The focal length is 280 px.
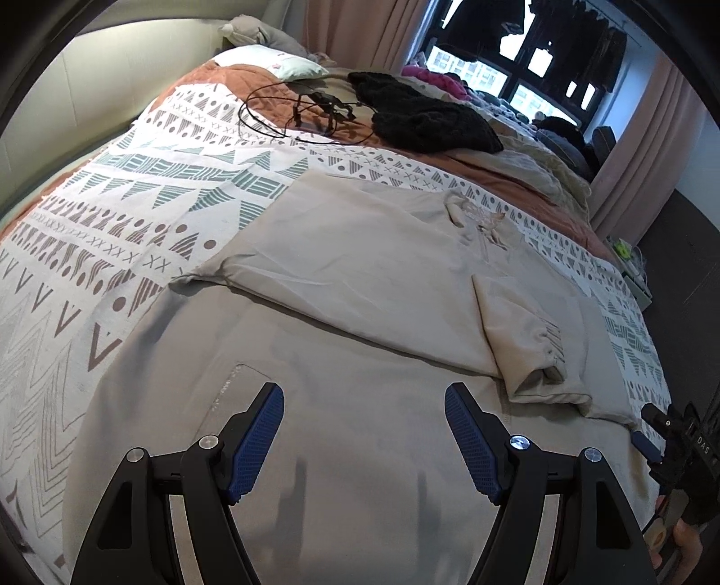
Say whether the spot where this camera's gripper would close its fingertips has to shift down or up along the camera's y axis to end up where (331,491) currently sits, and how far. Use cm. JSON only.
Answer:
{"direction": "down", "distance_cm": 8.0}

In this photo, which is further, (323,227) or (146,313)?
(323,227)

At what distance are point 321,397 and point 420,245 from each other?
258 mm

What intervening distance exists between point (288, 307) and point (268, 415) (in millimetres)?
159

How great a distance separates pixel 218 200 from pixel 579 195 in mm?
1329

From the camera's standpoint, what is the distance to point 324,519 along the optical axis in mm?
138

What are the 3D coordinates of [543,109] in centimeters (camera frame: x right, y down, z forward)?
(152.0, -169.7, 144.1)

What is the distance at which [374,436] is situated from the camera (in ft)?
0.616

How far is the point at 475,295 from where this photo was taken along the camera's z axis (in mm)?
338

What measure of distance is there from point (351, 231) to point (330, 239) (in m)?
0.037

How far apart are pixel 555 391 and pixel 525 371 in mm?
50

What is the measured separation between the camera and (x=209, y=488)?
50 mm

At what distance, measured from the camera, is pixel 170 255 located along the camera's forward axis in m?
0.237

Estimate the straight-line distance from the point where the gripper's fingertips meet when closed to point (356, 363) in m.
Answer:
0.098

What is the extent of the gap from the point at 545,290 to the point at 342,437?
435mm

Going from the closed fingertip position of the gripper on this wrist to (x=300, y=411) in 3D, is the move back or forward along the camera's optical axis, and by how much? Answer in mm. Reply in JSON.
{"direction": "forward", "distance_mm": 53}

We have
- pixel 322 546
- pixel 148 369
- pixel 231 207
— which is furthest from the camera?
pixel 231 207

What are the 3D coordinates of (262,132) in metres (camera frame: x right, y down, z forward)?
(-0.209, -0.384, 0.470)

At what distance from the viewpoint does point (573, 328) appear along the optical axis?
0.370m

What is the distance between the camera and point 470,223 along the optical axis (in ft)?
1.517

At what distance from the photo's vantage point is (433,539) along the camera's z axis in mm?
140

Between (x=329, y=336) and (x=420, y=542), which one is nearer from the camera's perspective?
(x=420, y=542)

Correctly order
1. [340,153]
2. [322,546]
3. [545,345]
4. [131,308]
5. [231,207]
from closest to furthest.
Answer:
[322,546] < [131,308] < [545,345] < [231,207] < [340,153]

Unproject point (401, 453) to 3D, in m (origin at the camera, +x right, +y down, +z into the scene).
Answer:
(0.030, 0.103, 0.184)

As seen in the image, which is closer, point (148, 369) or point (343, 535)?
point (343, 535)

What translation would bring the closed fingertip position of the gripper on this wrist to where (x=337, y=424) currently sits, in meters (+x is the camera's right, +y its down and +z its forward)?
(-0.016, 0.045, 0.055)

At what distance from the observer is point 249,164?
39.8 cm
